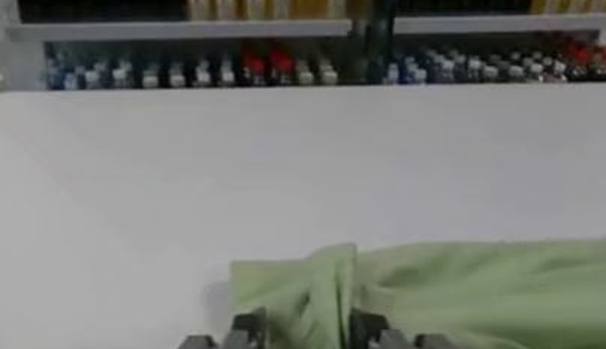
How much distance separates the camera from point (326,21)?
1.333 meters, roughly.
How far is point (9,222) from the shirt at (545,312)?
I get 0.330 meters.
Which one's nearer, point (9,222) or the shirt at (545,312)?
I'd say the shirt at (545,312).
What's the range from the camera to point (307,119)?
Maybe 0.501 meters.
